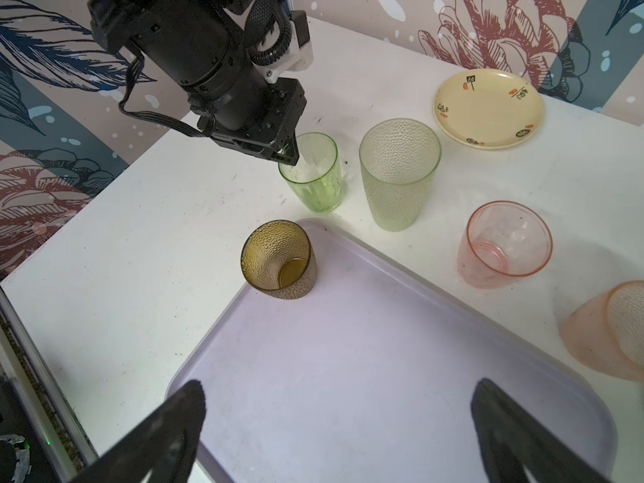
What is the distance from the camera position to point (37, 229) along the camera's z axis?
1.651 ft

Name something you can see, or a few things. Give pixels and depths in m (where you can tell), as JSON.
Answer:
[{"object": "green glass", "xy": [315, 179]}, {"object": "tray", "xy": [372, 355], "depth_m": 0.295}, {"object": "frosted glass", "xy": [398, 175]}]

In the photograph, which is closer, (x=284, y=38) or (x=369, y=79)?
(x=284, y=38)

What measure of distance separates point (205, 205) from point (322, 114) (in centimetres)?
23.5

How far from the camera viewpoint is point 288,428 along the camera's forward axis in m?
0.284

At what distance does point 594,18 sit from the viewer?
12.53 inches

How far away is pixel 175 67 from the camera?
0.193 metres

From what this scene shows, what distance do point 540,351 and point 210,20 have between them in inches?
15.71

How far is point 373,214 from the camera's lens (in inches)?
13.13

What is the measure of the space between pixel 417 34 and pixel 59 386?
0.723 m

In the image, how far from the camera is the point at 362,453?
263 millimetres

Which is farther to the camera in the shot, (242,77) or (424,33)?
(424,33)

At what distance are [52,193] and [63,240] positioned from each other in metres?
0.104

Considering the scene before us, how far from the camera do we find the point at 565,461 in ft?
0.193

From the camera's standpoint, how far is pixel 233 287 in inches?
14.28

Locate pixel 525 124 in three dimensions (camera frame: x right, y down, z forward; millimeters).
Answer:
(292, -156, 368)

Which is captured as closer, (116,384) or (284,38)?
(284,38)

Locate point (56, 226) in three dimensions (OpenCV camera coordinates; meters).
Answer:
(-0.479, -0.026, 0.521)
